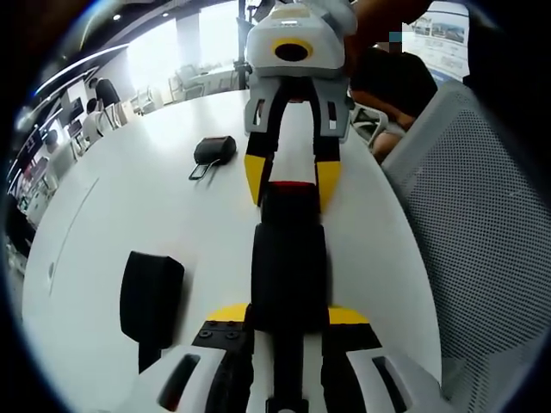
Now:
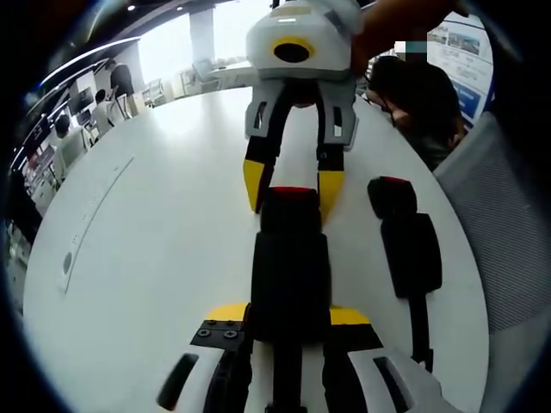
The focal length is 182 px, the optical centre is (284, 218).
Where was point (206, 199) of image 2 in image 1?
[129, 215]
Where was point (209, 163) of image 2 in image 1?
[141, 182]
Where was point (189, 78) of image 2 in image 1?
[177, 84]
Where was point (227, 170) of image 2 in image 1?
[149, 188]
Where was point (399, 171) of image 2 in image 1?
hidden
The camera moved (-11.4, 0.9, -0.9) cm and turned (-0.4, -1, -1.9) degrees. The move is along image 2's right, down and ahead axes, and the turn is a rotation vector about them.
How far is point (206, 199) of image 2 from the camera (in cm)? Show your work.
Match in image 1: (129, 215)
Lens distortion: too large to triangulate
Depth by eye ≈ 18.7 cm
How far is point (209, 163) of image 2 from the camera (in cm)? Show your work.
Match in image 1: (141, 182)
Lens distortion: too large to triangulate
Depth by eye ≈ 22.7 cm
